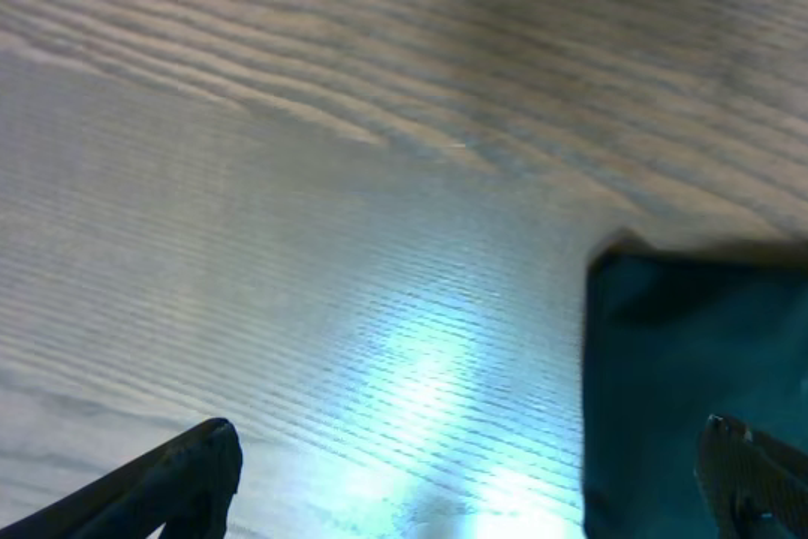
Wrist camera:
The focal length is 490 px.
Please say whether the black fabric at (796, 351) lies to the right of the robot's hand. yes
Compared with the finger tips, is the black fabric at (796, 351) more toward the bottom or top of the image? top
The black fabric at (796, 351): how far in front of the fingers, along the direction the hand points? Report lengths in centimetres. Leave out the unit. 13.5
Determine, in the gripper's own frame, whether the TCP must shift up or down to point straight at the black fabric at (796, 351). down
